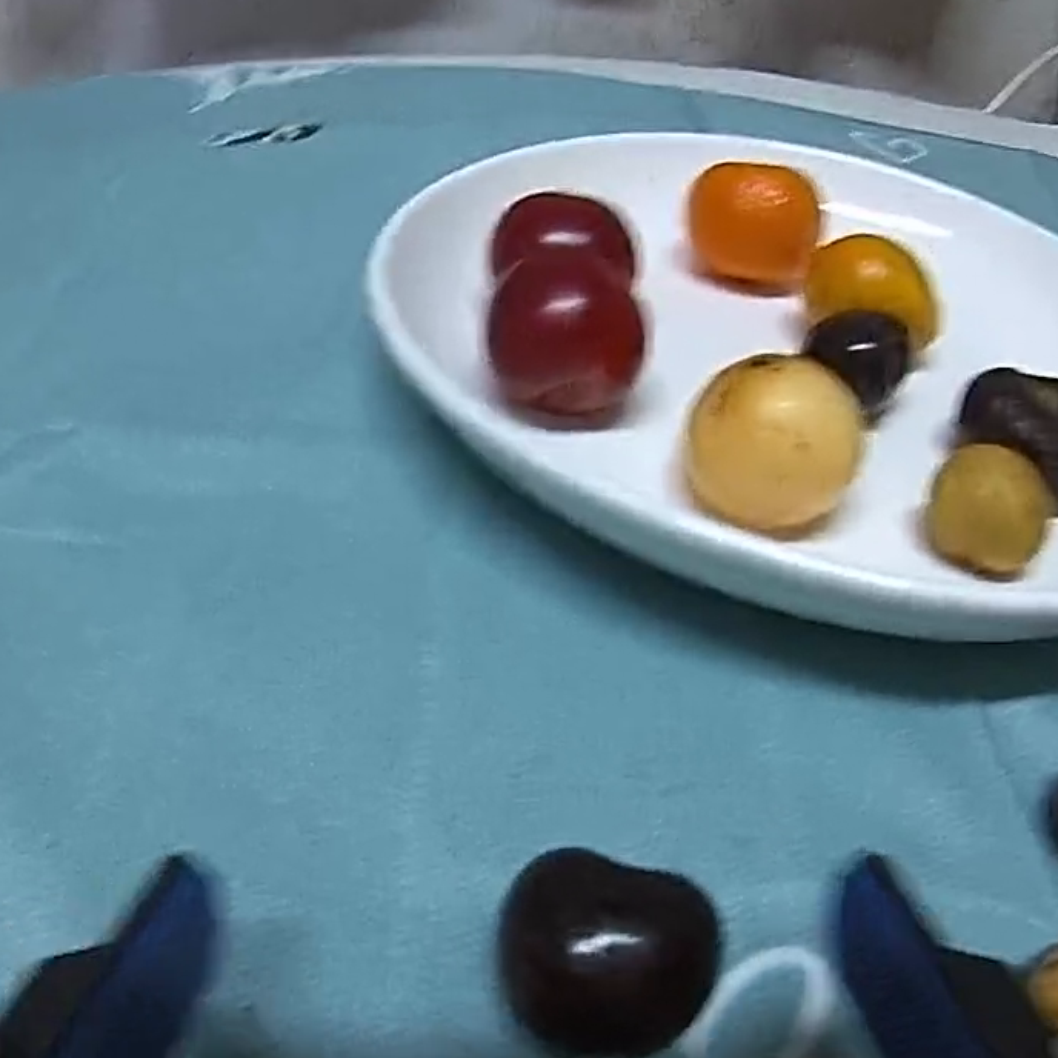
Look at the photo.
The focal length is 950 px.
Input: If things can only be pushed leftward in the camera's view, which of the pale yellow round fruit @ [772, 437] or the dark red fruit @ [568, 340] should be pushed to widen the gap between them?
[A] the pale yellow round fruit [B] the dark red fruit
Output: B
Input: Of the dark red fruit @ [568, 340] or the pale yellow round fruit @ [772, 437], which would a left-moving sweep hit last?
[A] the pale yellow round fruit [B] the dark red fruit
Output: B
